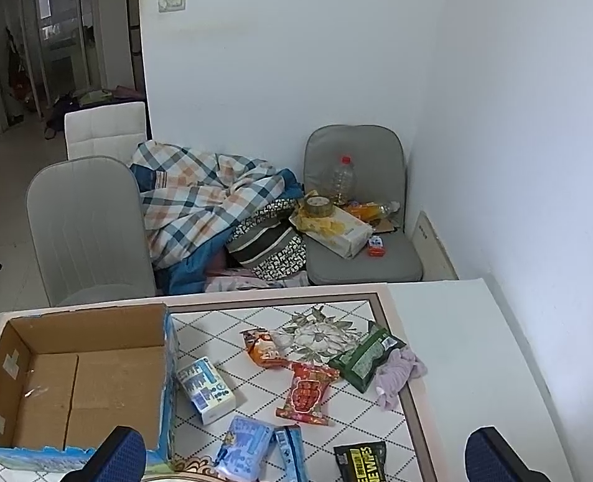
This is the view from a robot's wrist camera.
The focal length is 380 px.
Weighing the thin blue sachet at <297, 476> against the spot at pixel <48, 130> for camera distance, the nearer is the thin blue sachet at <297, 476>.
The distance of the thin blue sachet at <297, 476> from the spot at pixel <234, 223> is about 865 millimetres.
In camera coordinates, the lilac cloth at <402, 372> has a depth of 599 millimetres.
The range from the camera to the blue-white tissue pack at <206, 390> is 548 millimetres.
In this image, the depth of the light blue pack at <246, 448> is roughly 483 millimetres.
The camera's distance to the spot at pixel <550, 352> comes out to 639 millimetres.
Seen from the camera, the empty cardboard box at <78, 383> lies at a depth of 574 millimetres.
Seen from the camera, the red snack pack at <307, 393> lies at a depth of 573 millimetres.
